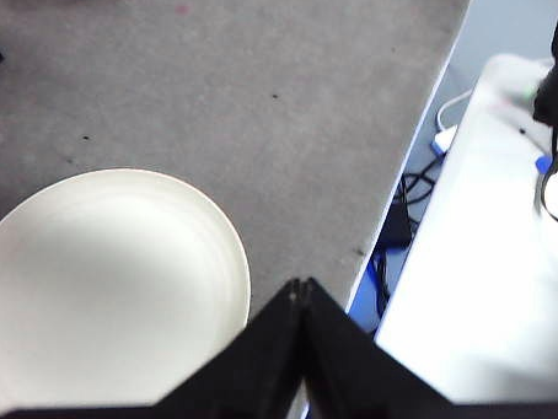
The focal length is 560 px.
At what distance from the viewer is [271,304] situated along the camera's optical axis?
0.379 ft

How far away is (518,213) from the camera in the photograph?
451 millimetres

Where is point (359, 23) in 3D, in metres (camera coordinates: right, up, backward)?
(0.078, 0.179, -0.529)

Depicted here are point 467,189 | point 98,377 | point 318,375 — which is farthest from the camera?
point 467,189

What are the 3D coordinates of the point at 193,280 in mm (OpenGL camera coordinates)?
(-63, -53, -418)

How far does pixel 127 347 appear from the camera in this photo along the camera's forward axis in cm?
39.9

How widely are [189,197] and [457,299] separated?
0.716 ft

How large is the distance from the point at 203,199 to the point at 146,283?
7.4cm

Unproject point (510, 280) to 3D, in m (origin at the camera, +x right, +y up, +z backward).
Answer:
(0.179, -0.055, -0.428)

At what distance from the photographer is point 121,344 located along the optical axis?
399mm

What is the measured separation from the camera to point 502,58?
517 mm

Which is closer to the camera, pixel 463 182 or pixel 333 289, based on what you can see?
pixel 333 289

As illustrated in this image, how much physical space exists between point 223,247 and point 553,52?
30.3cm

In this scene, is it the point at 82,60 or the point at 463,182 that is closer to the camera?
the point at 463,182

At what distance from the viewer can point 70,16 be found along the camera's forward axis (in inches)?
20.62

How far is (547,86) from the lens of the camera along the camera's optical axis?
0.465 meters

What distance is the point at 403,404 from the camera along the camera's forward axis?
58 mm

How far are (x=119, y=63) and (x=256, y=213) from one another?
19.2 cm

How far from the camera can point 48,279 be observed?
1.366 ft

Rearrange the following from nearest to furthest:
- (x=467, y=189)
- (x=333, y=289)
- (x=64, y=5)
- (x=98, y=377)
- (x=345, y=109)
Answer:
(x=98, y=377) < (x=333, y=289) < (x=467, y=189) < (x=345, y=109) < (x=64, y=5)

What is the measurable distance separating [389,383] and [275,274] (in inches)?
13.68

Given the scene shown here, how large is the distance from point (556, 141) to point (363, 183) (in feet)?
0.575

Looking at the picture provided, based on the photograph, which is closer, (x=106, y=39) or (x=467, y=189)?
(x=467, y=189)
